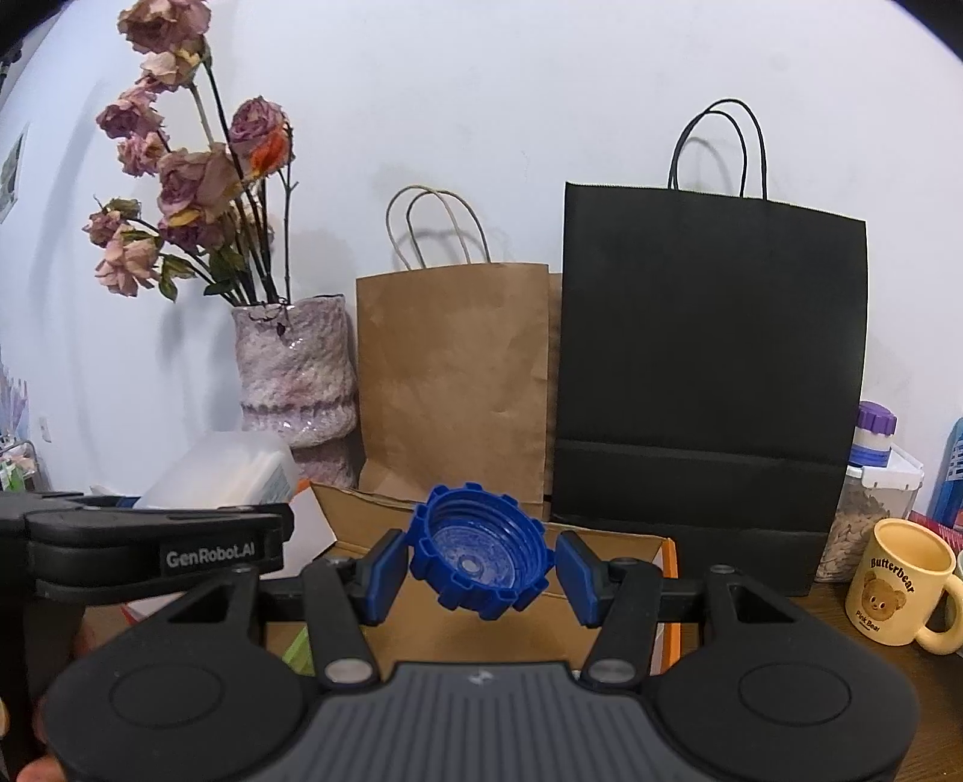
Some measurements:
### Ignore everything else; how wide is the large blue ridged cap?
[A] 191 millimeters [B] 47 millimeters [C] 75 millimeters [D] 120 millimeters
B

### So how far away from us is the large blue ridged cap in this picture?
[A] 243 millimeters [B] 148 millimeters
B

